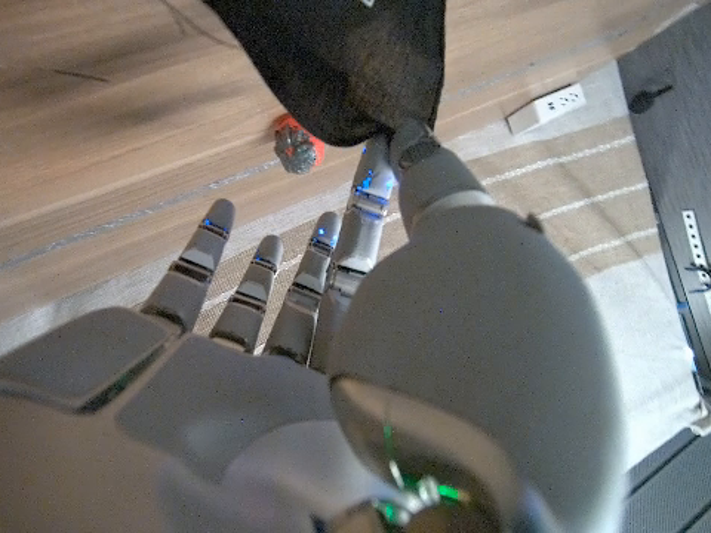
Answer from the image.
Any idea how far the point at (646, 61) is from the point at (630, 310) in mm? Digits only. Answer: 1262
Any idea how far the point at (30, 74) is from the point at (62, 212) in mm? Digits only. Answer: 147
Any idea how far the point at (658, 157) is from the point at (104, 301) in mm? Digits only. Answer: 2126
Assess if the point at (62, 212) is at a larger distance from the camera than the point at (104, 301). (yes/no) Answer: no
